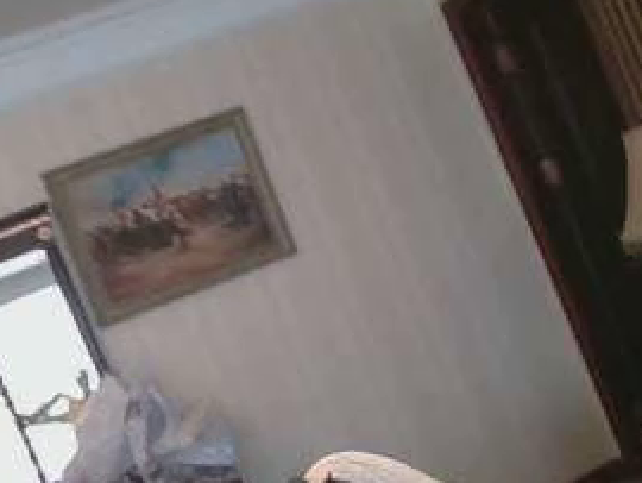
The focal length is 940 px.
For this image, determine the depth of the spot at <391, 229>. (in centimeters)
376.9 centimeters.
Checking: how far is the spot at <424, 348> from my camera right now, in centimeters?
374.3 centimeters.
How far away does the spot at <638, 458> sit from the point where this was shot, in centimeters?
381.9 centimeters.
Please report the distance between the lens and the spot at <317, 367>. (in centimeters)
361.0 centimeters.
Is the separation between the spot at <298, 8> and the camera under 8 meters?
Yes.
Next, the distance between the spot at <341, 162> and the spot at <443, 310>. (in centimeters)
71.7 centimeters.
